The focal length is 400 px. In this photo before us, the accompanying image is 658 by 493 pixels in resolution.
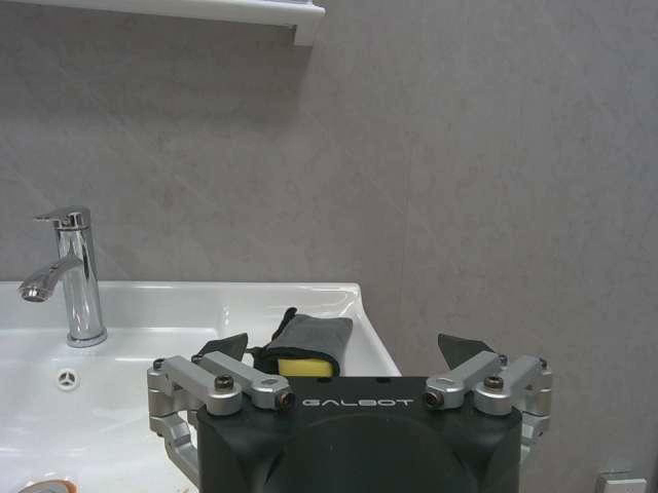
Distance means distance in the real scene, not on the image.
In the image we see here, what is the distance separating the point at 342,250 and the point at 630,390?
674 millimetres

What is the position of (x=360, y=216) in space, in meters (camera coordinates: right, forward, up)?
(0.059, 0.664, 0.055)

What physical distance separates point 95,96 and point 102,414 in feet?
1.460

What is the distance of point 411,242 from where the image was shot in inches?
27.03

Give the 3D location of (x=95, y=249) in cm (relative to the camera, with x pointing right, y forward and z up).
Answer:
(-35.6, 61.7, 0.1)

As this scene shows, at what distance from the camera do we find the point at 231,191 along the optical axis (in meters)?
0.627

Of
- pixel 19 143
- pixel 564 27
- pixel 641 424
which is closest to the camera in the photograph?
pixel 19 143

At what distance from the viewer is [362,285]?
690mm

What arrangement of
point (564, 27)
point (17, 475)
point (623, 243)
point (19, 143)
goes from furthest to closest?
point (623, 243)
point (564, 27)
point (19, 143)
point (17, 475)

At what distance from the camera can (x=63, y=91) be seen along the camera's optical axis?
1.859ft

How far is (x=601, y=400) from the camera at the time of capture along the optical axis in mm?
804

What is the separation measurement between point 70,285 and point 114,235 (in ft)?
0.348

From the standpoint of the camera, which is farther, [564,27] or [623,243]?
[623,243]

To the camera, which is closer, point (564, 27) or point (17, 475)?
point (17, 475)

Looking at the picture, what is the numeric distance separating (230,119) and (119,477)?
50.4 cm

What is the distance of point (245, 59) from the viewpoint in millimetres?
589

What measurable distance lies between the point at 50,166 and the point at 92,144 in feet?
0.227

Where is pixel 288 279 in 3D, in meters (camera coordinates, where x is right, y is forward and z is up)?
(-0.060, 0.668, -0.050)

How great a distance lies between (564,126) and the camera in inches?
26.77

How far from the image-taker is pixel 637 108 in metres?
0.691

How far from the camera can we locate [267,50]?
0.591 meters

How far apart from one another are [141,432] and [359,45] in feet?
2.079

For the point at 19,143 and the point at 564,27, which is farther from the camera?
the point at 564,27
